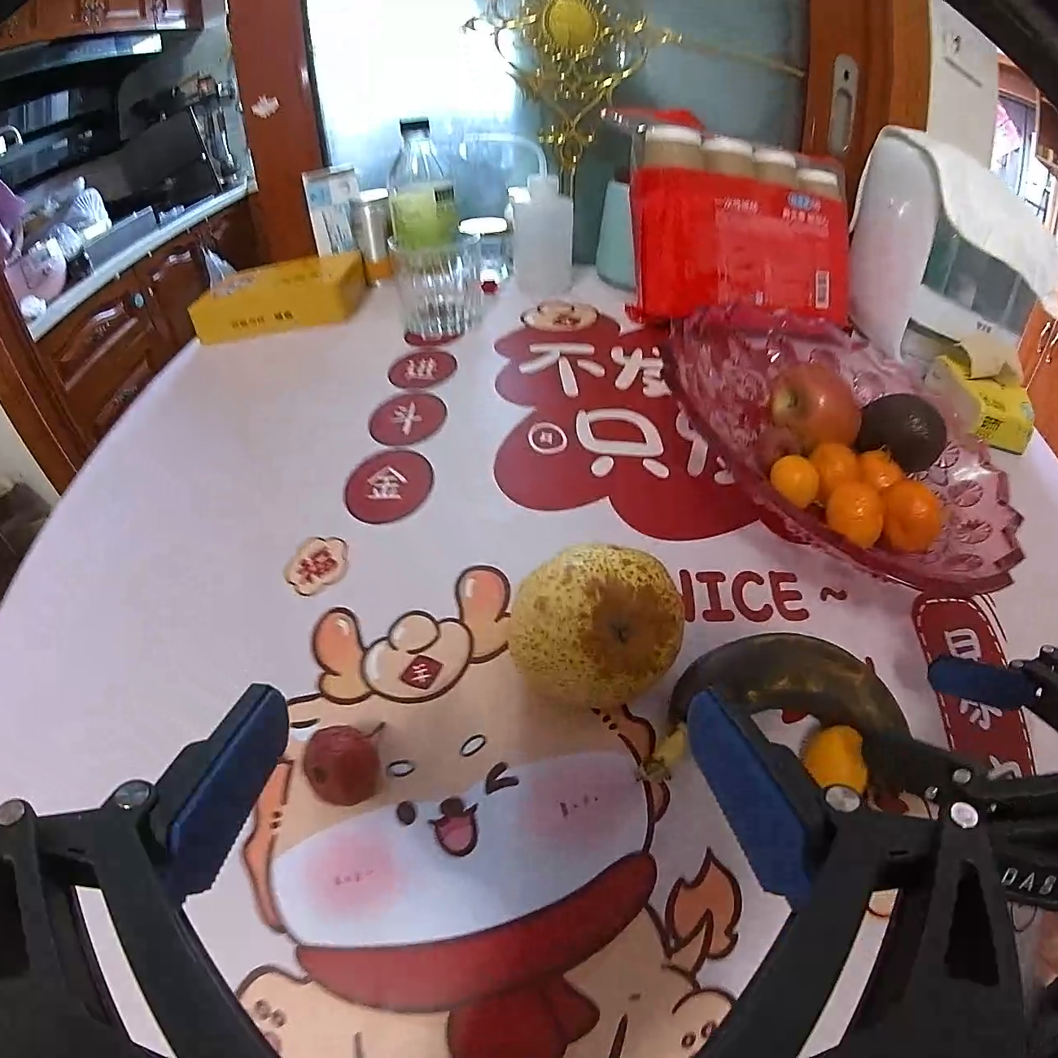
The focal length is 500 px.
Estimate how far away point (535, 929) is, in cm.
14.9
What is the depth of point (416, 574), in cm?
25.5
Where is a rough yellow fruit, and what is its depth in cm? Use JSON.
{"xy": [596, 630], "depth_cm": 17.1}
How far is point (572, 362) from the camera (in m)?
0.379
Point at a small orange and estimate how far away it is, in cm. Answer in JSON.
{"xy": [853, 512], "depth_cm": 22.1}
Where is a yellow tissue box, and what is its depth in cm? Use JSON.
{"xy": [306, 291], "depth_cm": 42.5}
